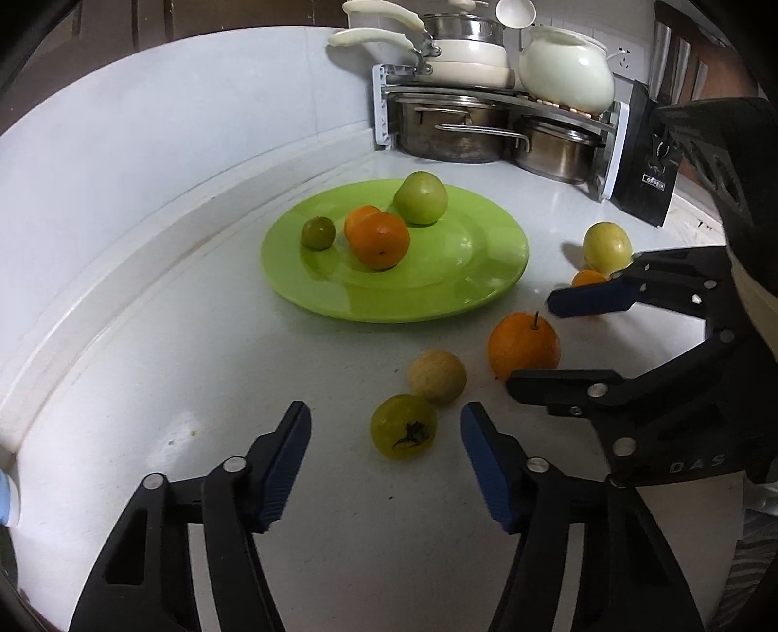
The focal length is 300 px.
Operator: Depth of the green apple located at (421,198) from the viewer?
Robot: around 23.5 centimetres
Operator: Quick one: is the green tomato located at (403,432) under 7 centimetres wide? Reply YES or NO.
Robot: YES
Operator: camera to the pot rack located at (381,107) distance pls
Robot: around 40.2 centimetres
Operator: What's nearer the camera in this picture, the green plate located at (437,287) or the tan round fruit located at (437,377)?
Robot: the tan round fruit
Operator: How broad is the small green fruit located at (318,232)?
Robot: around 2.9 centimetres
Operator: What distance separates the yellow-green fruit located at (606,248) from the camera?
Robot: around 19.2 centimetres
